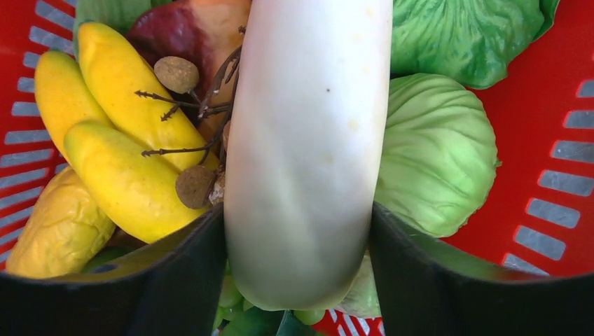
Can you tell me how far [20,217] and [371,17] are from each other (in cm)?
25.6

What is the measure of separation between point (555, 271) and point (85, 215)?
25.3 cm

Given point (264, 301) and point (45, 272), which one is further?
point (45, 272)

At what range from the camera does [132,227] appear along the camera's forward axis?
166 mm

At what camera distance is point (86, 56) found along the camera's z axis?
6.39 inches

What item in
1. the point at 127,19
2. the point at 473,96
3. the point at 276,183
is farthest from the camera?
the point at 127,19

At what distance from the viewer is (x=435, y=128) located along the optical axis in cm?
14.2

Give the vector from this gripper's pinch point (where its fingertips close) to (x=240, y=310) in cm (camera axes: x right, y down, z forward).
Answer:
(-3.8, 7.4, 4.7)

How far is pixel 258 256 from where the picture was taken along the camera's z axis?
115 mm

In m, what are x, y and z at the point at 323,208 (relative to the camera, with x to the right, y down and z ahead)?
(0.008, 0.014, 0.110)

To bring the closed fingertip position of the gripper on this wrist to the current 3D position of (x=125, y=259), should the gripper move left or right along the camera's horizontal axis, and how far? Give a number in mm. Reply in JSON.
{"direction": "left", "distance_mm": 46}

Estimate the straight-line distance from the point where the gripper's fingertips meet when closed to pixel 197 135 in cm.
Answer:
7.5

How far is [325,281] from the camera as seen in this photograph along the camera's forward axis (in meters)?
0.117

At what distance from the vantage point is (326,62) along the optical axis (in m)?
0.103

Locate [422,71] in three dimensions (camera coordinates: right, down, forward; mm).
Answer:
(72, -59, 180)

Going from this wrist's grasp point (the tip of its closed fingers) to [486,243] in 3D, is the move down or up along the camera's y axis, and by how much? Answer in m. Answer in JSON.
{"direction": "down", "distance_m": 0.023}

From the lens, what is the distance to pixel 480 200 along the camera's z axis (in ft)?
0.502

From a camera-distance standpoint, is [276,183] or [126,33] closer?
[276,183]

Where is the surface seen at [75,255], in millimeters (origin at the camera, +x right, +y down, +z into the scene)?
(-144, 55, 190)

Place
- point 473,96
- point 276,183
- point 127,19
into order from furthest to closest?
point 127,19
point 473,96
point 276,183

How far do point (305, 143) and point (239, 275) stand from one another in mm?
61

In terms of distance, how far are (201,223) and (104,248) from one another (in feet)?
0.486

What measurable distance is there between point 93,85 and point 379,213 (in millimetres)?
161

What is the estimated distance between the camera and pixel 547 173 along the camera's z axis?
149 millimetres

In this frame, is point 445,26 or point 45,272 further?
point 45,272

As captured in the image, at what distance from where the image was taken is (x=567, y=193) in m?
0.139

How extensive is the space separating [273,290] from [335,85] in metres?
0.081
